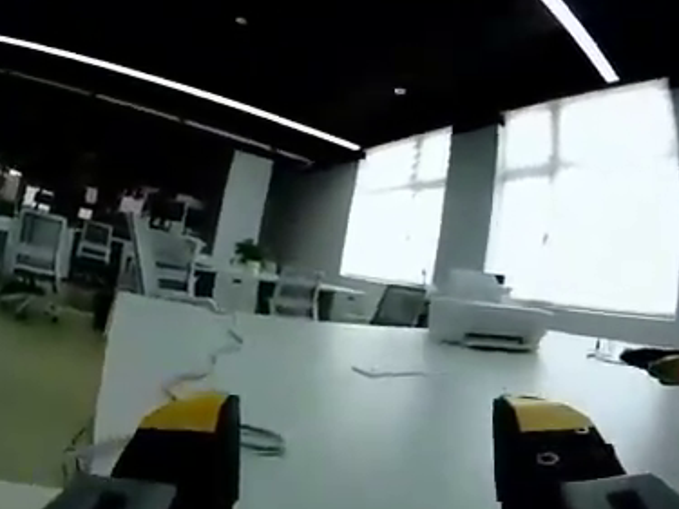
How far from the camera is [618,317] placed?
214.0cm

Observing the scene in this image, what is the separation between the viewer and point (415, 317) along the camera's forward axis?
309.8 cm

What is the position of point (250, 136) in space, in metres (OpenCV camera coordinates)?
(-1.348, -1.742, 5.404)

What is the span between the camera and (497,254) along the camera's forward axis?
315.5 centimetres

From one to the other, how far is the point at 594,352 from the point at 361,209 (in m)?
3.94

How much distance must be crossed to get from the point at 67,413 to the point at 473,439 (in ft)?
5.94

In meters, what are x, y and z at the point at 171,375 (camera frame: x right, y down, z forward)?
(-0.227, 0.166, 0.460)

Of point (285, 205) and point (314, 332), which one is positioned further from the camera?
point (285, 205)

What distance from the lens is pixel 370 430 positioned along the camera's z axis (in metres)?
0.42

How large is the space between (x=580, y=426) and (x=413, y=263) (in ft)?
13.14

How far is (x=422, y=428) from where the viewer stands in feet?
1.44

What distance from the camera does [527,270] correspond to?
2881 mm

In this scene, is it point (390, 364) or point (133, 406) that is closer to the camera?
point (133, 406)

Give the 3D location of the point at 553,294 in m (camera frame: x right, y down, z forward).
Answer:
(1.672, 0.344, 2.652)

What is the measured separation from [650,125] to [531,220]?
51.82 inches

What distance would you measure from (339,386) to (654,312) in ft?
8.30

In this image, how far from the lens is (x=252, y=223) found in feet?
18.24

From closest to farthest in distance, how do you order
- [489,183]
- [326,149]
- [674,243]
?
[674,243] < [489,183] < [326,149]

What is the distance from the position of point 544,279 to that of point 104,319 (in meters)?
3.81

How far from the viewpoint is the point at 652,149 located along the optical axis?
201.6 centimetres

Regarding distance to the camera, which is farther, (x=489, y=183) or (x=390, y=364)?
(x=489, y=183)

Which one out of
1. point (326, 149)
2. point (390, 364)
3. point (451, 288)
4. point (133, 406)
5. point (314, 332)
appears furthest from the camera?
point (326, 149)

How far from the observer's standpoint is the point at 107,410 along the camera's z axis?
30.2 cm
